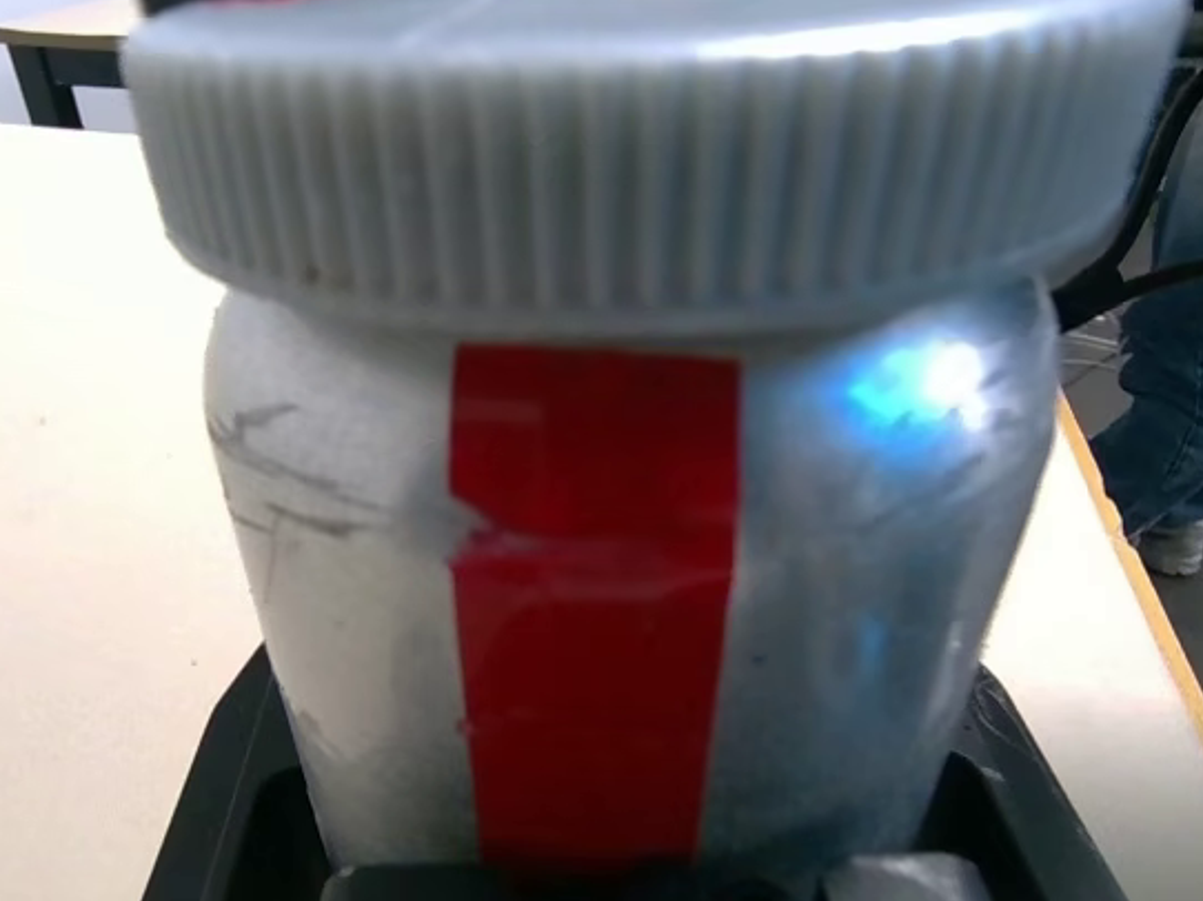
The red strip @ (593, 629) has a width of 17 millimetres.
